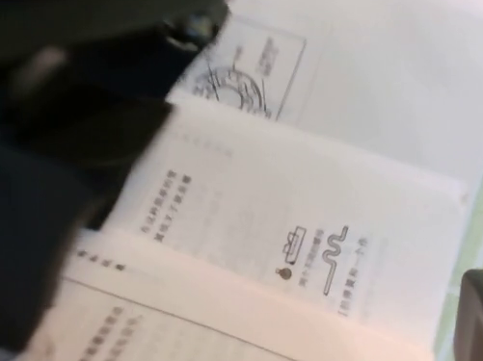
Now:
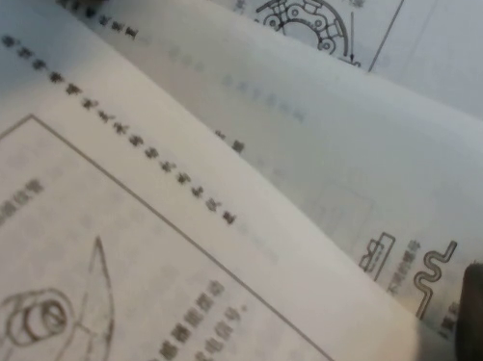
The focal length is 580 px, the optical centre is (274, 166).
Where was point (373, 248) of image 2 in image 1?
[291, 238]
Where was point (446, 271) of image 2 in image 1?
[344, 247]
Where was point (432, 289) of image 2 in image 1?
[336, 261]
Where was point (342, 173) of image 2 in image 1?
[265, 188]
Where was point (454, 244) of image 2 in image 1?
[346, 227]
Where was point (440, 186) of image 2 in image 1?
[330, 191]
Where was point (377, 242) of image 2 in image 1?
[293, 233]
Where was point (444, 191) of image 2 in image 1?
[334, 193]
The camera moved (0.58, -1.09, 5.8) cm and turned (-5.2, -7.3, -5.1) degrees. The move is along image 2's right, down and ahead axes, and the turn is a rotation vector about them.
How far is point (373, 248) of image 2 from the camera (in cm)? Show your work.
Match in image 1: (291, 238)
Lens distortion: small
Corrected for the turn = (291, 238) rotated by (5.2, 7.3, 5.1) degrees = (361, 190)
Parallax in y = 190 − 248 = -58 px
Pixels from centre = 190 − 166 = 24 px
Depth = (focal length × move down − pixels from centre × move ahead) ÷ parallax = (580 × (-1.09) − 24 × 5.8) ÷ (-58) = (-632.2 − 139.2) ÷ (-58) = -771.4 ÷ (-58) = 13.3 cm
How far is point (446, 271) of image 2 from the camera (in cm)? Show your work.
Match in image 1: (344, 247)
Lens distortion: small
Corrected for the turn = (344, 247) rotated by (5.2, 7.3, 5.1) degrees = (414, 204)
Parallax in y = 204 − 271 = -67 px
Pixels from centre = 204 − 166 = 38 px
Depth = (focal length × move down − pixels from centre × move ahead) ÷ parallax = (580 × (-1.09) − 38 × 5.8) ÷ (-67) = (-632.2 − 220.4) ÷ (-67) = -852.6 ÷ (-67) = 12.7 cm
